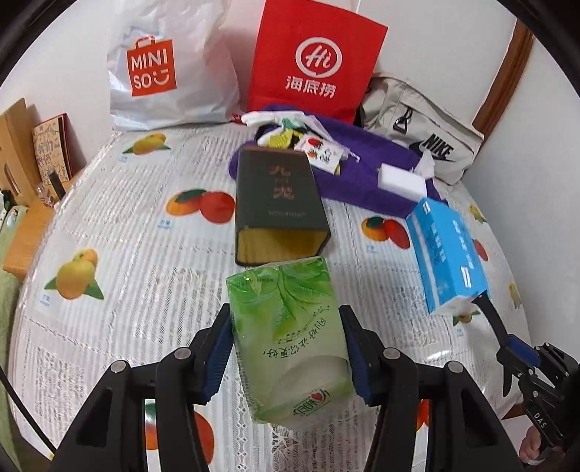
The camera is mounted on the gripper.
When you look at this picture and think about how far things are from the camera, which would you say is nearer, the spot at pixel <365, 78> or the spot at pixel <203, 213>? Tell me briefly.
The spot at pixel <203, 213> is nearer the lens.
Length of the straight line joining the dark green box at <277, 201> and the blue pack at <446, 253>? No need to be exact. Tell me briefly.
Approximately 206 mm.
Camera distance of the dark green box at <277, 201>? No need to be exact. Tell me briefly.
Somewhere near 194 mm.
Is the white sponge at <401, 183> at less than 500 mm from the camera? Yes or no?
Yes.
